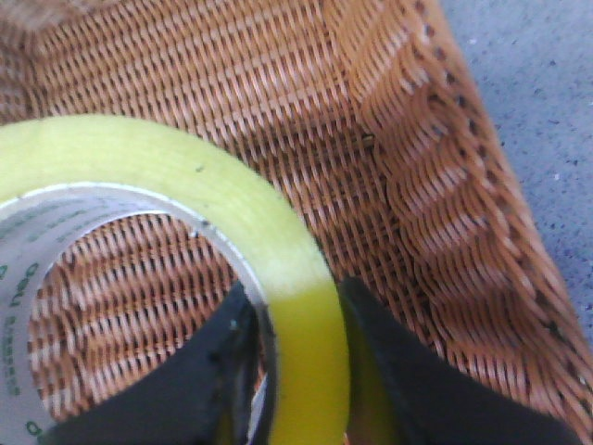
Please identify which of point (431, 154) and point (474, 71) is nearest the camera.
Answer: It's point (431, 154).
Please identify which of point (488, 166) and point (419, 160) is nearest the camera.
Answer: It's point (488, 166).
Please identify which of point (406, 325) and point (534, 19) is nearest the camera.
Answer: It's point (406, 325).
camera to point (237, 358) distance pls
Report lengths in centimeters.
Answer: 7.7 cm from the camera.
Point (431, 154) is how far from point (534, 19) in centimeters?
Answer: About 11.5 cm, straight-line.
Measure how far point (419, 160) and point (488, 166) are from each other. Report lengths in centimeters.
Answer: About 3.9 cm, straight-line.
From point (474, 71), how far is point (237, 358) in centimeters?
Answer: I'd say 21.8 cm.
